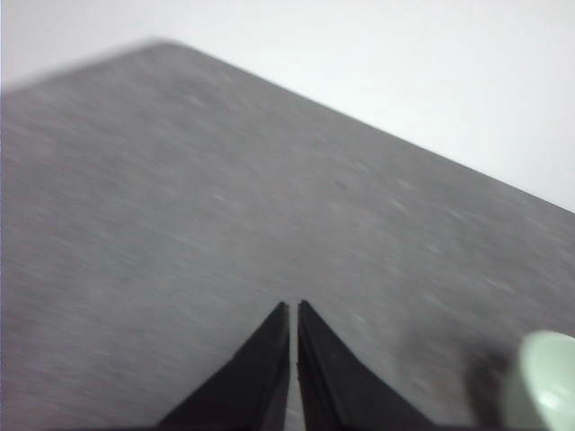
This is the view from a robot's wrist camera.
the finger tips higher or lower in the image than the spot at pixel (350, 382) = higher
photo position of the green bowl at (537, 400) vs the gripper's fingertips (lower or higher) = lower
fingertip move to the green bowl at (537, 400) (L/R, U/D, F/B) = 13.5 centimetres to the right; 10.6 centimetres down; 7.3 centimetres forward
